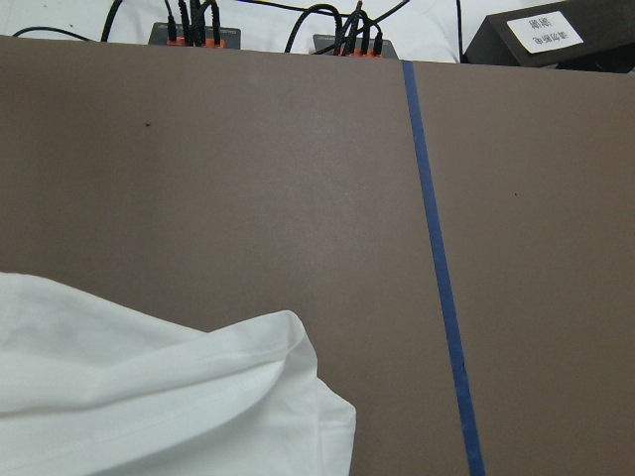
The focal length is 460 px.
- depth to the surface at (556,245) (cm): 36
- closest to lens, the surface at (290,363) or the surface at (401,19): surface at (290,363)
- the surface at (247,48) to the surface at (609,199) depth separation (cm): 13
- depth order the surface at (177,166) vs the surface at (408,450) - farther: surface at (177,166)
- line length the surface at (556,245) to the surface at (408,450) (cm): 20
